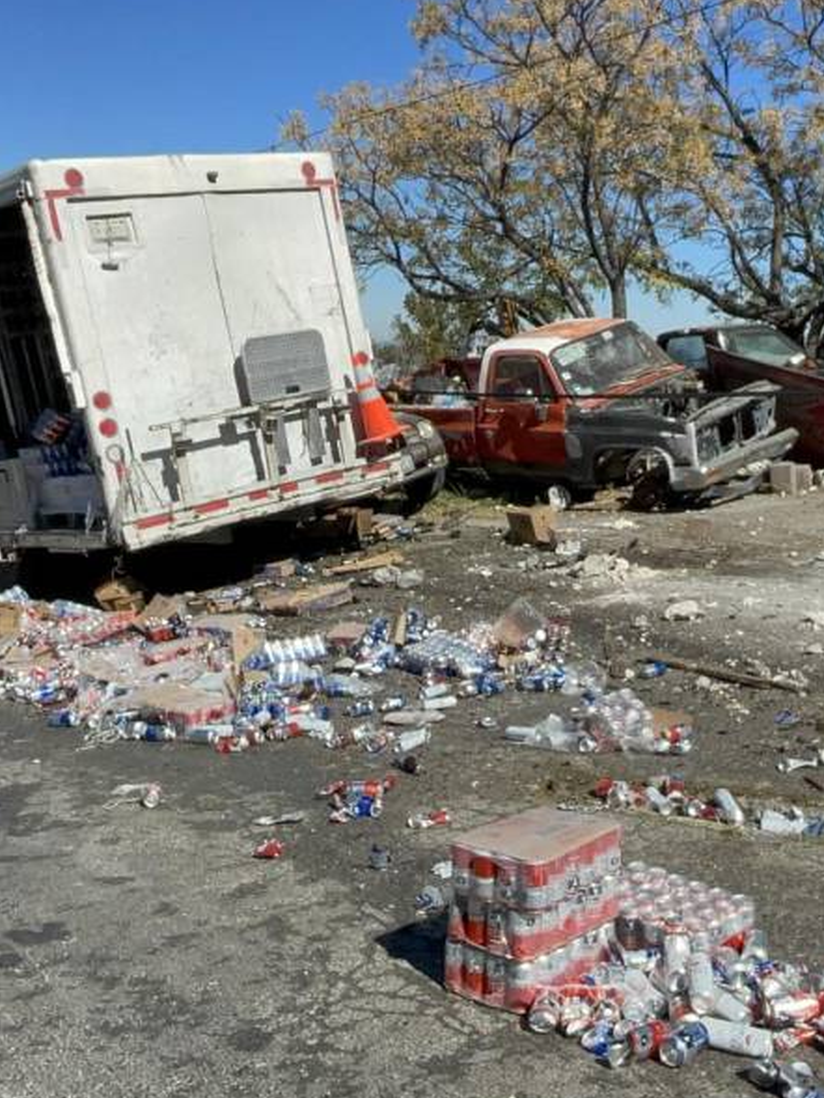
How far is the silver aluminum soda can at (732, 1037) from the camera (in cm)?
331.2
